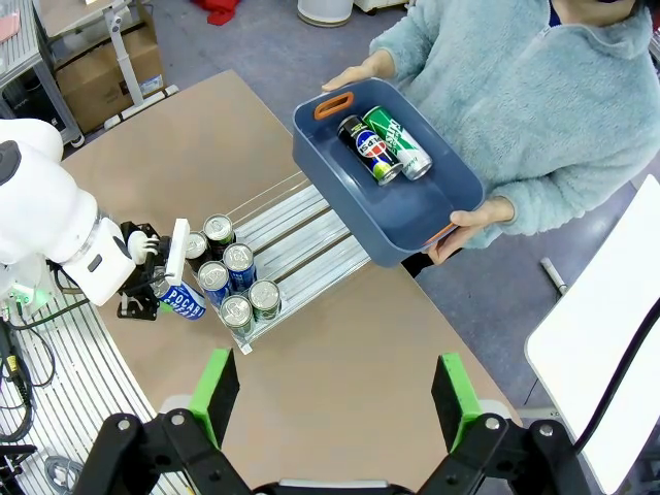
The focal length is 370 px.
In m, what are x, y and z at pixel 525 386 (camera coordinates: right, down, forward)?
(1.044, 0.691, 1.700)

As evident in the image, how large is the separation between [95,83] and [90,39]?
37.3 centimetres

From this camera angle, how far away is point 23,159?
246mm

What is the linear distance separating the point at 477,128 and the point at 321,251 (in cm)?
40.0

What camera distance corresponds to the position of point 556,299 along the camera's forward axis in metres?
1.90

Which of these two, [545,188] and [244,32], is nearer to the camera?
[545,188]

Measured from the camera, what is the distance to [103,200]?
754 mm

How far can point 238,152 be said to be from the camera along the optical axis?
0.84 meters

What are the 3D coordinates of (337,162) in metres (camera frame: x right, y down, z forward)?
(0.014, -0.155, 0.602)

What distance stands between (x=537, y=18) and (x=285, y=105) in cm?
176.5

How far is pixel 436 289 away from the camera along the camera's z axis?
1.81 m

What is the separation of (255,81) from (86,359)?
1.83 meters

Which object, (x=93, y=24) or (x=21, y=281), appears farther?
(x=93, y=24)

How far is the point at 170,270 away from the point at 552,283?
215.5cm

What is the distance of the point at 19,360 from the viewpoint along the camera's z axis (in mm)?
693

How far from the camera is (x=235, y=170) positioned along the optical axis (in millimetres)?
827

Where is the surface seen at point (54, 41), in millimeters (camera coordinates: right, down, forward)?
(-1689, -1317, 1540)

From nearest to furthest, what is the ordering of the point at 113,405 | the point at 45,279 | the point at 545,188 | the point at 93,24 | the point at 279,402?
the point at 545,188 → the point at 279,402 → the point at 113,405 → the point at 45,279 → the point at 93,24

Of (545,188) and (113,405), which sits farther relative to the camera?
(113,405)

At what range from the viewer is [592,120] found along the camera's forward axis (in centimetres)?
42.5

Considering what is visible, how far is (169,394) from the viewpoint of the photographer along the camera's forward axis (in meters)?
0.64

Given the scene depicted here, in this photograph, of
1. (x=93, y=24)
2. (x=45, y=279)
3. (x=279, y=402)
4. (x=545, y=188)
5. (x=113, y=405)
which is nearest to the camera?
(x=545, y=188)

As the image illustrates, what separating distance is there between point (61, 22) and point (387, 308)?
170.2cm
